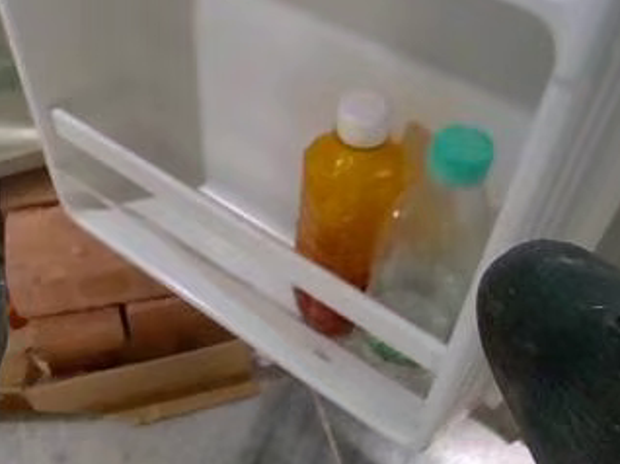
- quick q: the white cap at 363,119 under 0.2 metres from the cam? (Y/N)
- N
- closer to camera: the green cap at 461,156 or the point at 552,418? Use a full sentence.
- Looking at the green cap at 461,156 and the point at 552,418, the camera sits closer to the point at 552,418.
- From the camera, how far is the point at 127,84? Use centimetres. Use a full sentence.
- From where the picture was taken, the point at 127,84 is about 57.1 centimetres away.
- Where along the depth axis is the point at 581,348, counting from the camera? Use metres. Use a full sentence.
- The depth of the point at 581,348 is 0.083 metres.
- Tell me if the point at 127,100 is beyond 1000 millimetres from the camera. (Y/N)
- N
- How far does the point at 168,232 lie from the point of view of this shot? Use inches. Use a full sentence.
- In camera coordinates, the point at 168,232 has a depth of 22.8 inches.
